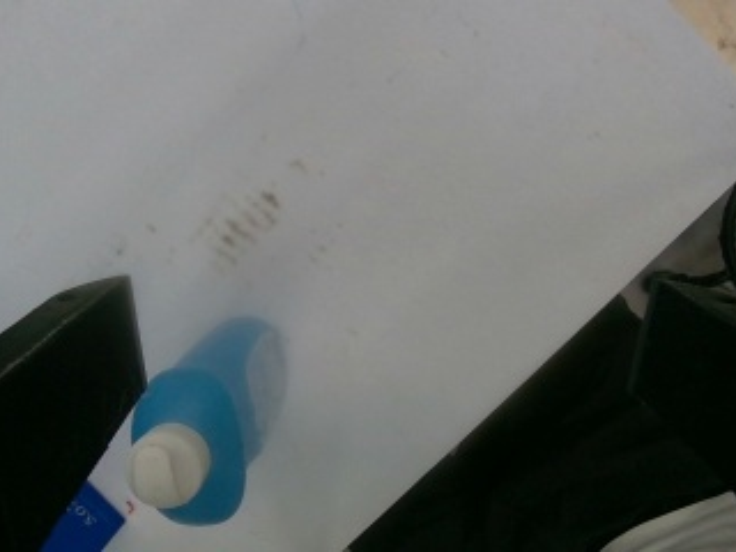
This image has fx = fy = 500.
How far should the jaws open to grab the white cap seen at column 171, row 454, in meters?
~0.031 m
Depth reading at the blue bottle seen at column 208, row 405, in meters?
~0.230 m
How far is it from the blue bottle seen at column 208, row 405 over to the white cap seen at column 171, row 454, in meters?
~0.032 m
